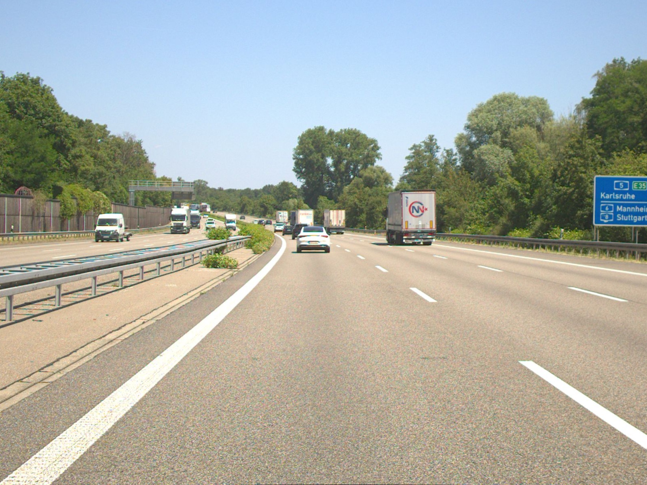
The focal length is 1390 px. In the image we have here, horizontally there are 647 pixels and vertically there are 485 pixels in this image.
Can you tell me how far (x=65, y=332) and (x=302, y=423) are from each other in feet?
30.1

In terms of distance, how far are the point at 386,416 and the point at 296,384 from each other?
2.22 meters

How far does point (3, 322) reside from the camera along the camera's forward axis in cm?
2051

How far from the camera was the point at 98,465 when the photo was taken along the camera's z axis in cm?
868

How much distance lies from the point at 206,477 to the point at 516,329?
471 inches

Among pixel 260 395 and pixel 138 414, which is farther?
pixel 260 395

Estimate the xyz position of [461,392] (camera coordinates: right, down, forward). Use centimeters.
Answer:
(125, 135, 1258)

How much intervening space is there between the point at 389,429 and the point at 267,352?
20.4 feet

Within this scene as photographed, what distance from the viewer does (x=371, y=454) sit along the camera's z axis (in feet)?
30.3

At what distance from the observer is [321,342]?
17.8 metres

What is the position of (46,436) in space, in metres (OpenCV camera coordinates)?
(-1.97, 1.37, 9.87)

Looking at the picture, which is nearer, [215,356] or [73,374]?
[73,374]

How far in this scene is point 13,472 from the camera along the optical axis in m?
8.56

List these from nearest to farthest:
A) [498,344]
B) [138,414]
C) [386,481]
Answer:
[386,481], [138,414], [498,344]

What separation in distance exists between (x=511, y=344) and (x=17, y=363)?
6151mm

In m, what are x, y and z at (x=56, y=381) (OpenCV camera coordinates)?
(-2.59, 1.35, 13.52)

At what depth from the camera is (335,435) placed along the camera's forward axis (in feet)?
32.9

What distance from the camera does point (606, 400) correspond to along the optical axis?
12.0 m

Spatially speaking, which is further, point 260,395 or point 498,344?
point 498,344

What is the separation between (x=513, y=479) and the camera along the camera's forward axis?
834 cm

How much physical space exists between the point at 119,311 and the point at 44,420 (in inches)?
515

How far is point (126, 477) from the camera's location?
8365 mm

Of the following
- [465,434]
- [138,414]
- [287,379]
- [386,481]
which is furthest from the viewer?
[287,379]
